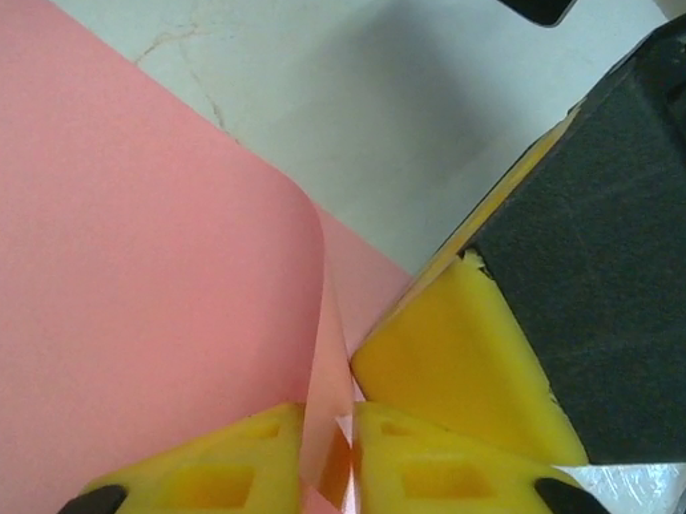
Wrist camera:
Prompt: For the log: distance between the spot at pixel 384,33 and the sheet at 96,250 (inches)?
Response: 3.8

Prompt: How far back from the lens is the sheet at 96,250 (inches)?
Response: 3.9

Prompt: How much distance lies between the spot at pixel 202,389 and the spot at pixel 584,157, point to point (inches)?
Response: 3.3

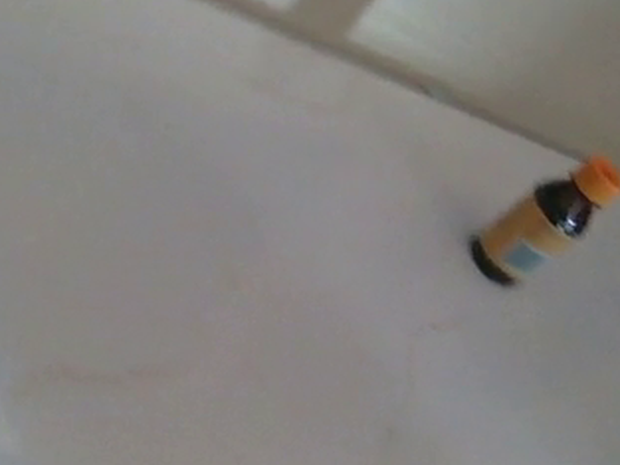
Prompt: For the log: distance between the spot at pixel 175,329 and the spot at pixel 416,281 (inches)?
Response: 7.5

Prompt: How far back from the lens is the spot at pixel 296,307 (inches)?
Response: 16.2

Prompt: How much distance lies between the spot at pixel 201,396 and the spot at pixel 385,58, point to point (inches)?
Response: 15.9

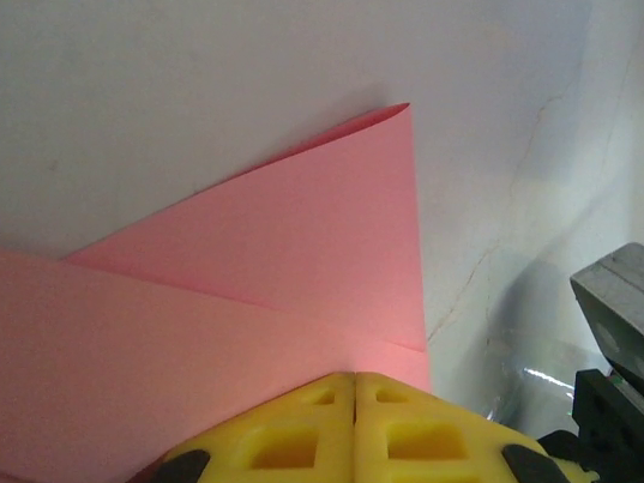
Prompt: For the log: distance between the spot at pixel 245,307 and the spot at pixel 327,76 (inches)?
Response: 1.5

Prompt: How far back from the lens is the paper at 264,296 (inches)?
Response: 3.0

Prompt: How much distance lies between the spot at pixel 196,205 and the paper at 264,296, point to point (inches)?
Response: 0.8

